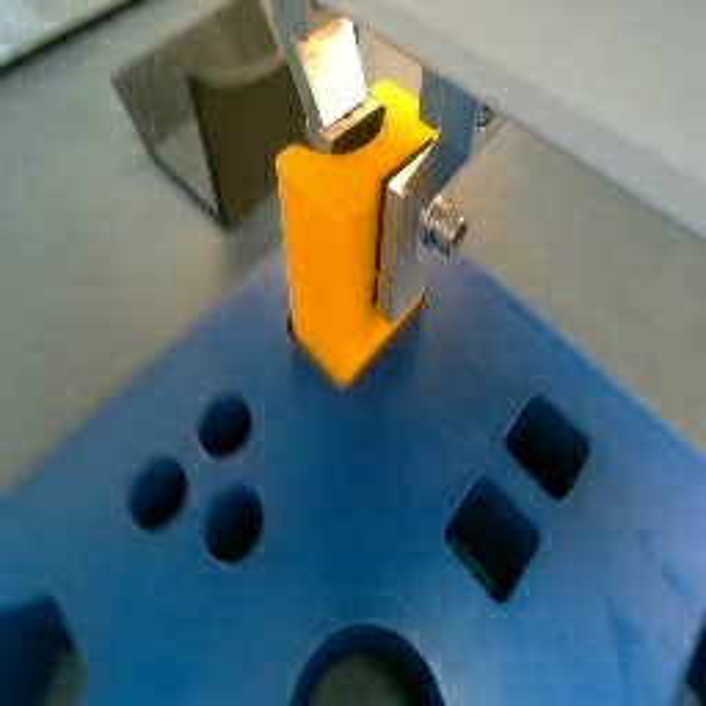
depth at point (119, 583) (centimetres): 12.6
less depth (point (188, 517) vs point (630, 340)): point (188, 517)
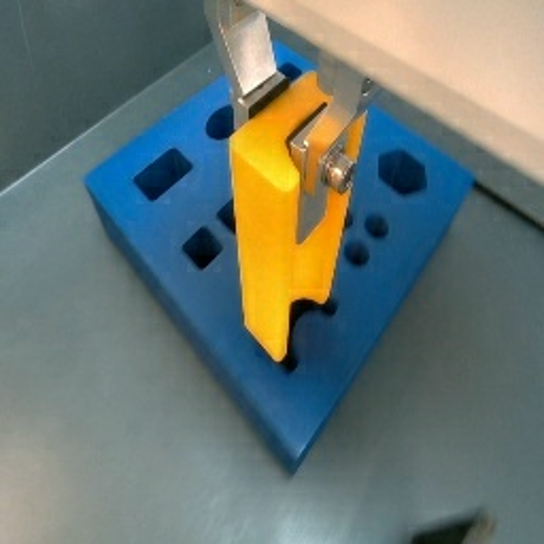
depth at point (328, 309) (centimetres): 23.0
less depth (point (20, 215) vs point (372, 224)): point (372, 224)
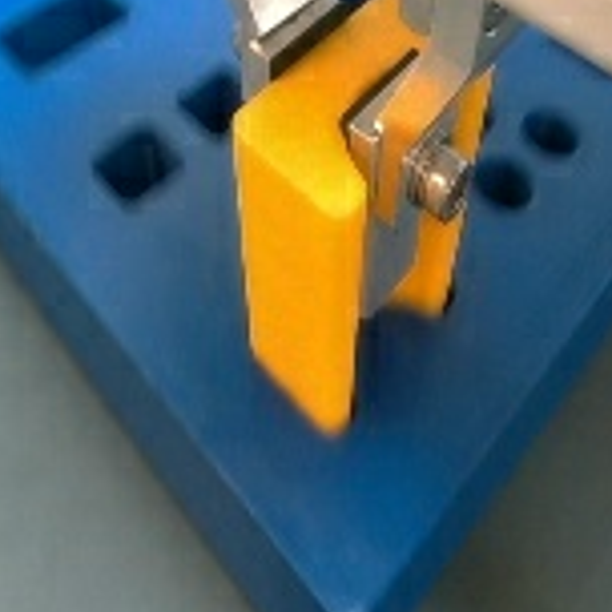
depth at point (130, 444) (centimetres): 20.2
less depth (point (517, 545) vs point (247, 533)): point (247, 533)
